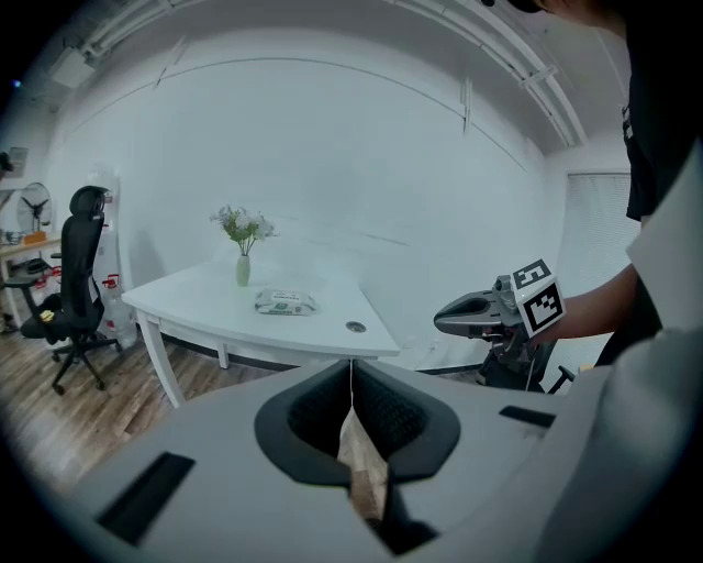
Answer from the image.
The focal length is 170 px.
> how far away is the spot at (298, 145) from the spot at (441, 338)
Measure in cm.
About 182.1 cm.
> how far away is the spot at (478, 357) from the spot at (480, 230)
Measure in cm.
About 150.7 cm.
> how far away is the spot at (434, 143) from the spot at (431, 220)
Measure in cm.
About 54.3 cm.
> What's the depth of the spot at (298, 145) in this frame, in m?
About 0.773 m.
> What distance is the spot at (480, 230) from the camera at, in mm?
About 1085 mm.
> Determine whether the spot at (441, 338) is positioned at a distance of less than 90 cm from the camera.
nope
